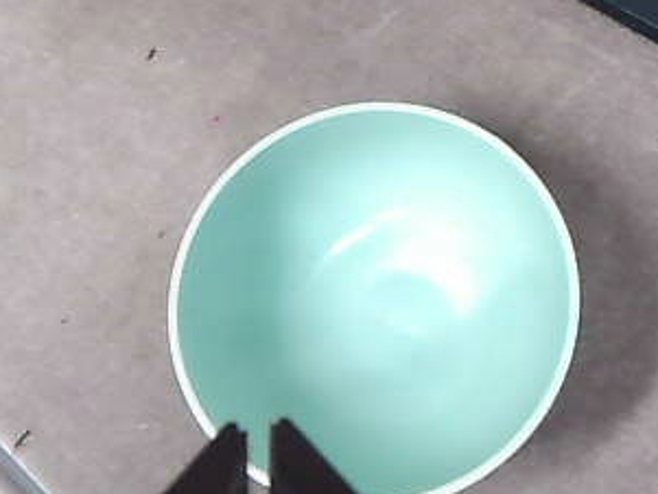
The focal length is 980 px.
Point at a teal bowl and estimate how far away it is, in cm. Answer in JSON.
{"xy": [379, 302], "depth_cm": 33.2}
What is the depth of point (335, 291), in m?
0.34
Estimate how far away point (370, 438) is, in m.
0.30
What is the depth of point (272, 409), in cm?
30.9
